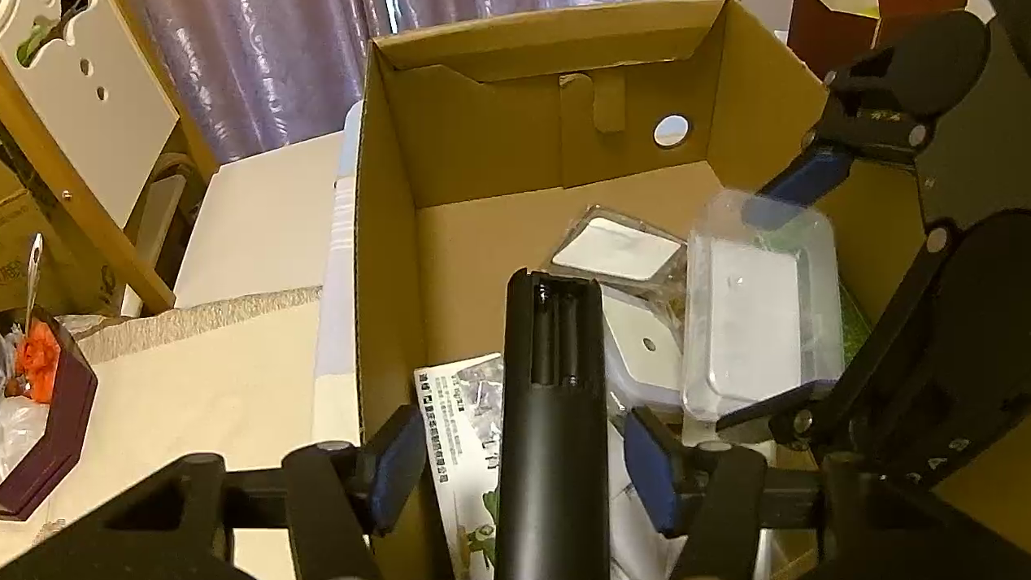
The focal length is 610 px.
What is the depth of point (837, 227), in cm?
25.7
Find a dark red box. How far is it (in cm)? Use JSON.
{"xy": [867, 6], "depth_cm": 26.4}
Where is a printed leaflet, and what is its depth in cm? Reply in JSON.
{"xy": [460, 404], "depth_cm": 23.4}
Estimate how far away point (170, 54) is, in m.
1.17
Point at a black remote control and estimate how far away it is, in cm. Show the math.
Location: (554, 404)
Edges: (502, 428), (607, 428)
Size in the image = 607 - 502 = 105 px
Actual size ~ 3.8 cm
Distance from the camera = focal length * actual size / size in the image = 610 * 3.8 / 105 = 22.1 cm
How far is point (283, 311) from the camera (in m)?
0.68
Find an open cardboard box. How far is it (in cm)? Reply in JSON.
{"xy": [541, 136], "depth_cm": 36.1}
